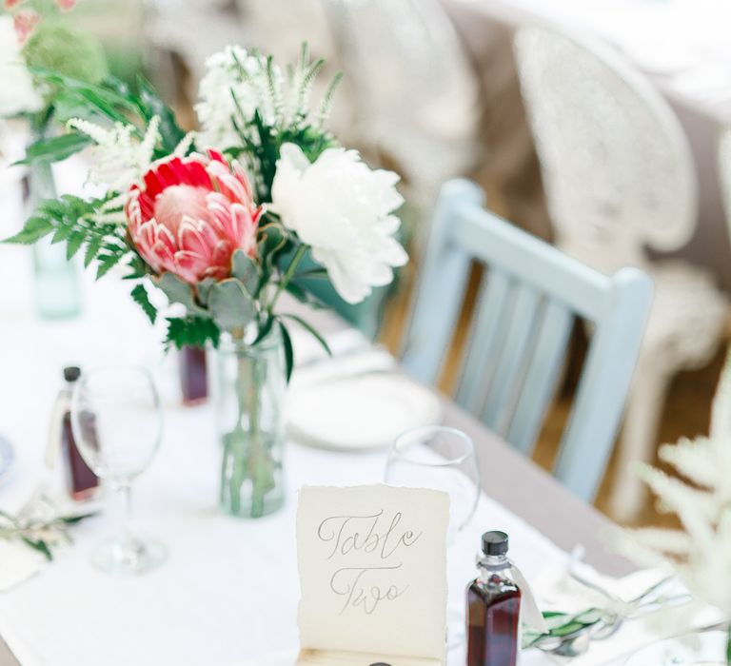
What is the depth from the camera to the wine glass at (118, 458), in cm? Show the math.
Edges: (106, 366), (137, 574)
Real size across the line of sight ≈ 17.4 cm
Size in the image = √((137 - 106)² + (574 - 366)²) = 210 px
Focal length ≈ 2180 px
Depth = focal length × real size / size in the image = 2180 × 17.4 / 210 = 180.6 cm
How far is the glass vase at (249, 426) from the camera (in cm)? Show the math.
Edges: (244, 340), (246, 518)
Real size across the line of sight ≈ 15.0 cm
Size in the image = √((246 - 244)² + (518 - 340)²) = 178 px
Depth = focal length × real size / size in the image = 2180 × 15.0 / 178 = 183.7 cm
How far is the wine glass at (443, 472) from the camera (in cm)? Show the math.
Edges: (395, 439), (473, 516)
Real size across the line of sight ≈ 8.7 cm
Size in the image = √((473 - 395)² + (516 - 439)²) = 110 px
Depth = focal length × real size / size in the image = 2180 × 8.7 / 110 = 172.4 cm
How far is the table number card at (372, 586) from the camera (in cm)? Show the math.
Edges: (367, 485), (367, 665)
Real size across the line of sight ≈ 13.4 cm
Size in the image = 665 - 485 = 180 px
Depth = focal length × real size / size in the image = 2180 × 13.4 / 180 = 162.3 cm
